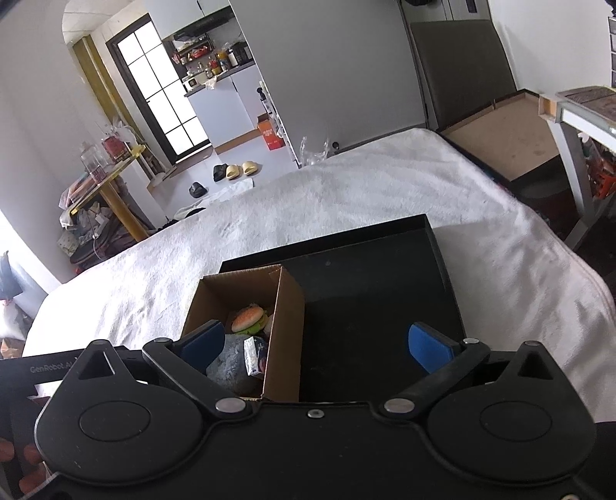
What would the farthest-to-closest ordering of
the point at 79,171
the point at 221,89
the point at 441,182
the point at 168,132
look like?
the point at 168,132 > the point at 221,89 > the point at 79,171 > the point at 441,182

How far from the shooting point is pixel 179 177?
267.9 cm

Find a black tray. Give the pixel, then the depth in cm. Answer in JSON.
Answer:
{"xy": [369, 292], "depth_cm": 43.0}

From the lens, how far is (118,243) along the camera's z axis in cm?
133.7

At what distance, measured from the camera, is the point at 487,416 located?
1.85 inches

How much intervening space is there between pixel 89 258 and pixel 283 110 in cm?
141.0

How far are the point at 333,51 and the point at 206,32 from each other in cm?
188.8

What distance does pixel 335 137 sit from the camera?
164.8cm

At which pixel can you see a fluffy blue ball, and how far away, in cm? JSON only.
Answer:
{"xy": [227, 364], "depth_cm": 33.3}

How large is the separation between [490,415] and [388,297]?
0.373 metres

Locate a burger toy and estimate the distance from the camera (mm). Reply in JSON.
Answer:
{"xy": [249, 318], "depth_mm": 392}

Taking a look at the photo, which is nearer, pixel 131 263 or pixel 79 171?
pixel 131 263

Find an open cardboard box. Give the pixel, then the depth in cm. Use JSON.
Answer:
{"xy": [287, 307], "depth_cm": 37.9}

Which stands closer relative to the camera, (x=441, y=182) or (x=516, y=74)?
(x=441, y=182)

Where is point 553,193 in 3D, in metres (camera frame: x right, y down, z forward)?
(0.523, -0.132, 0.462)

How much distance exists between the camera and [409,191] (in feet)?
1.907

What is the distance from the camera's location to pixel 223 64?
2327 mm

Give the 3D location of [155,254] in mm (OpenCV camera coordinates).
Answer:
(-494, 3, 784)

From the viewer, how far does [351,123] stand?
1.601 m

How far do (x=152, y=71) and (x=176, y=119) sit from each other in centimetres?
67.9

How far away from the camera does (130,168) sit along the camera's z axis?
1643mm
